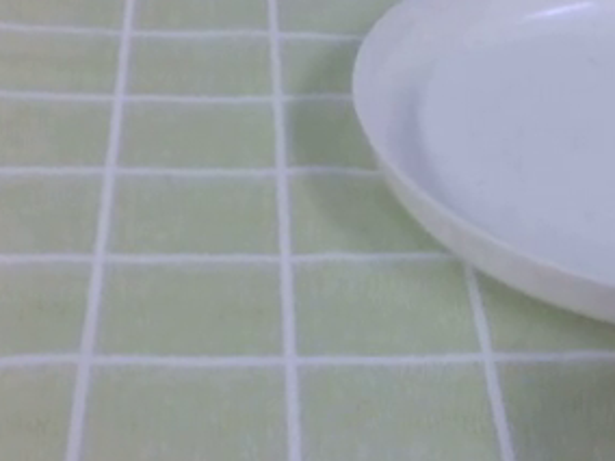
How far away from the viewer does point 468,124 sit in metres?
0.395

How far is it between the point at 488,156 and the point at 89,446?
15.3 centimetres

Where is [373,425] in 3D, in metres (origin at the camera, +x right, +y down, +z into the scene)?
(0.015, 0.045, 0.297)

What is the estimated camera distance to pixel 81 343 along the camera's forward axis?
0.318 meters

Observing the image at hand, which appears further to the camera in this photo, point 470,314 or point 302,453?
point 470,314

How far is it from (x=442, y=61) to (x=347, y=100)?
3.5cm

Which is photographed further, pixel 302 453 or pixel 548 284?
pixel 548 284

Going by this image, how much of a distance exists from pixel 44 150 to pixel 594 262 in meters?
0.160

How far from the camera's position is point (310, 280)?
0.338 m

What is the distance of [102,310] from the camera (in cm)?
32.8

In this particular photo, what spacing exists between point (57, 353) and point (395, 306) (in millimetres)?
84

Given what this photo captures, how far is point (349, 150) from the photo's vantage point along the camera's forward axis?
0.388 meters

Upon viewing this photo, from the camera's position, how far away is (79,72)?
41.9cm

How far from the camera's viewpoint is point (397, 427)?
297mm

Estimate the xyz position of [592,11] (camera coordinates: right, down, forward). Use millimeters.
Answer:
(97, -74, 446)

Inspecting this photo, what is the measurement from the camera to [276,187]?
37.2cm

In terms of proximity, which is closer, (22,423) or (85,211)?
(22,423)

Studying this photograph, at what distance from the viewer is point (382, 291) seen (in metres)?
0.336

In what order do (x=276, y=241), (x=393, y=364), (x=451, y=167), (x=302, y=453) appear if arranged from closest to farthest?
(x=302, y=453) → (x=393, y=364) → (x=276, y=241) → (x=451, y=167)

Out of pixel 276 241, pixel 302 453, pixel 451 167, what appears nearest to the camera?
pixel 302 453

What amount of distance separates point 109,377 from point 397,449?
0.230 ft

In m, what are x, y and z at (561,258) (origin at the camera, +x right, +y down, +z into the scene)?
(0.067, 0.007, 0.343)

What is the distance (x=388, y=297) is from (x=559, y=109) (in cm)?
10.5
